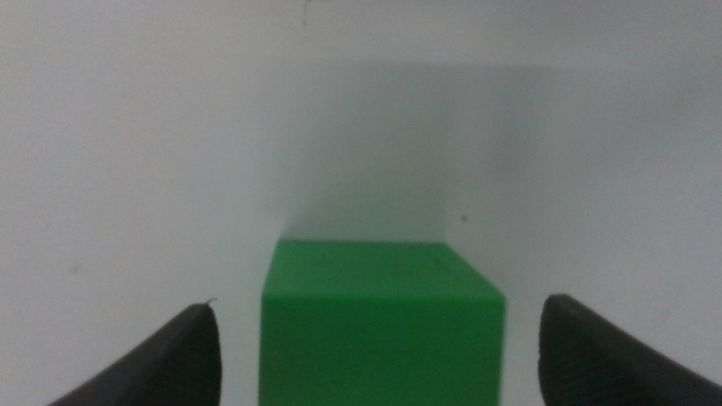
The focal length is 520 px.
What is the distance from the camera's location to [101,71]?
0.149 metres

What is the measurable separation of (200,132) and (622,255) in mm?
136

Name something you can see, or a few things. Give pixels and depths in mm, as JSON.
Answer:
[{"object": "green cube", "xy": [382, 327], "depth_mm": 111}]

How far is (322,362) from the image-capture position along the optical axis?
0.110 meters

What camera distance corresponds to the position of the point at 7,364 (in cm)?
15.7

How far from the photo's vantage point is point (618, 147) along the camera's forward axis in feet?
0.535

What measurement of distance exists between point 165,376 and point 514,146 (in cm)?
11.7

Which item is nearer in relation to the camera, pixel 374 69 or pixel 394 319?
pixel 394 319

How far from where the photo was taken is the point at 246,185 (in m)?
0.156

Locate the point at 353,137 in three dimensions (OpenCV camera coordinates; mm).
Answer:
(-2, -20, 156)

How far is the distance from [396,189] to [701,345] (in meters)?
0.116

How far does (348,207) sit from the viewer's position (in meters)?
0.159

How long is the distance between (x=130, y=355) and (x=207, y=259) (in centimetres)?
6.6

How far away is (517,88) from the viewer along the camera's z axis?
0.519 ft

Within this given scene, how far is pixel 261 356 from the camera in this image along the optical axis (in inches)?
4.26

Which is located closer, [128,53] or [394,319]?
[394,319]

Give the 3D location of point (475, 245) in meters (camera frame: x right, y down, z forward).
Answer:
(0.036, 0.013, 0.164)
